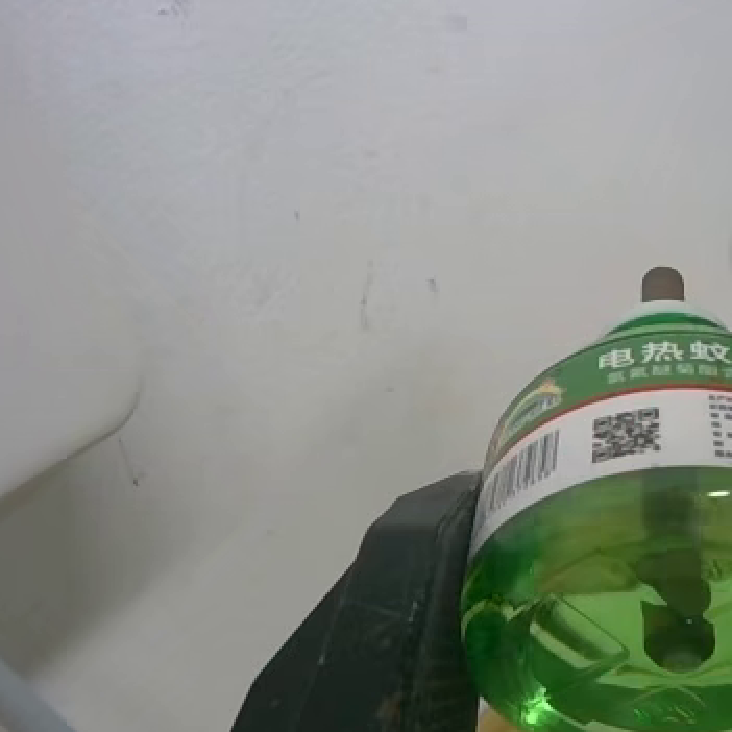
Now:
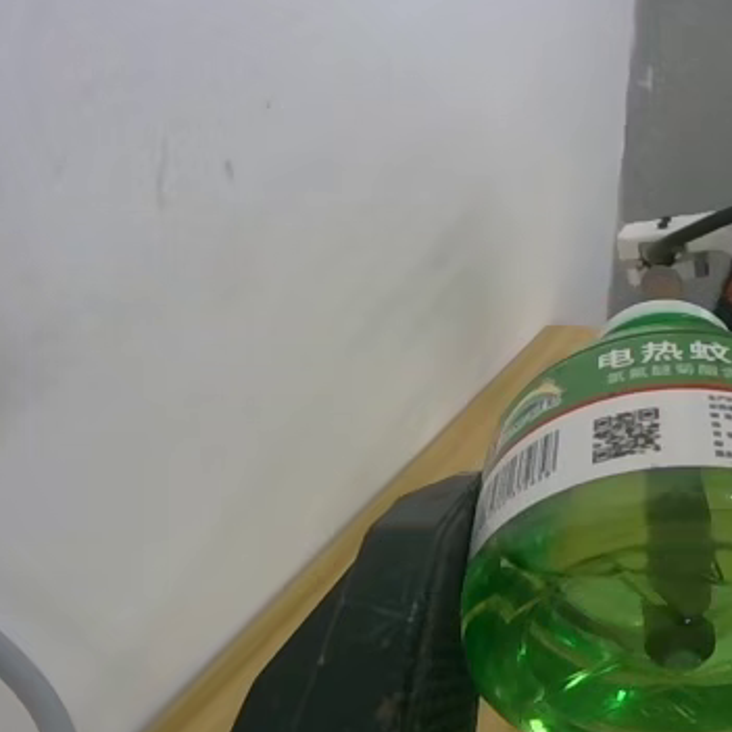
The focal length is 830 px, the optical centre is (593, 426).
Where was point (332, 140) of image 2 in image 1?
[539, 255]
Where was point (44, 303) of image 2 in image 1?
[239, 438]
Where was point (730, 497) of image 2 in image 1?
moved
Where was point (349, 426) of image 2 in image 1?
hidden
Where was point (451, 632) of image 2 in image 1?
on the gripper
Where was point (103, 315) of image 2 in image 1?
[297, 449]
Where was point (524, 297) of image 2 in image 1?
hidden
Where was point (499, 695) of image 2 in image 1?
on the gripper
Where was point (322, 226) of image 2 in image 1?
[525, 344]
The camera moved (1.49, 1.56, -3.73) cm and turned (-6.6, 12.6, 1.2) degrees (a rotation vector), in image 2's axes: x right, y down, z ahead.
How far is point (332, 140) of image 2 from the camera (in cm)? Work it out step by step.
Same point in image 1: (539, 255)
Lens distortion: small
Corrected for the turn = (539, 255) rotated by (6.6, -12.6, -1.2) degrees = (340, 146)
Shift in x = 340 - 332 = 8 px, too small to triangulate
Estimated depth ≈ 32.0 cm
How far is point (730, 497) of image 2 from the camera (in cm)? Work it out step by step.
Same point in image 1: it moved, so can't triangulate
Estimated depth ≈ 6.9 cm
